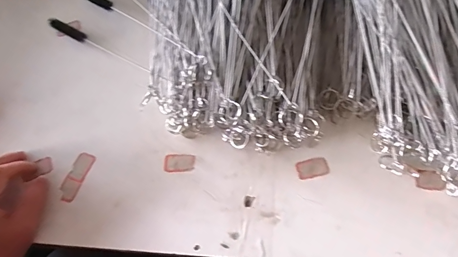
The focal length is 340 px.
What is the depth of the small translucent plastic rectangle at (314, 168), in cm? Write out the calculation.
Endpoints: (296, 172), (328, 164)
Physical size ≈ 3.8 cm
Apparent size = √((328 − 296)² + (172 − 164)²) = 33 px
Distance from the camera = focal length × physical size ÷ apparent size = 340 × 3.8 ÷ 33 = 39.2 cm
